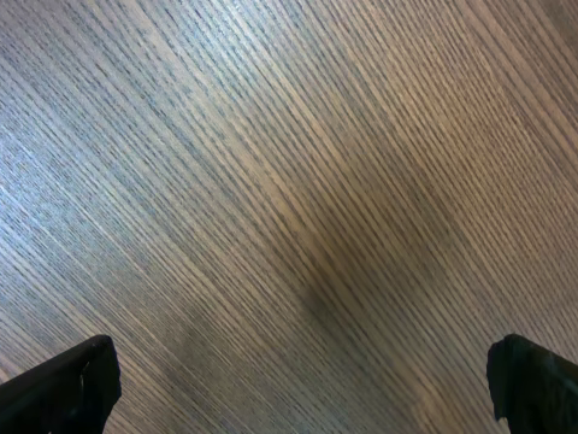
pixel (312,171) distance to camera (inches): 5.7
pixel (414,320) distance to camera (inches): 6.1
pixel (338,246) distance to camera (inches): 5.9
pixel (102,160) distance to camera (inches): 5.7
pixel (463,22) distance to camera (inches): 5.3
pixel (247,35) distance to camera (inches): 5.4
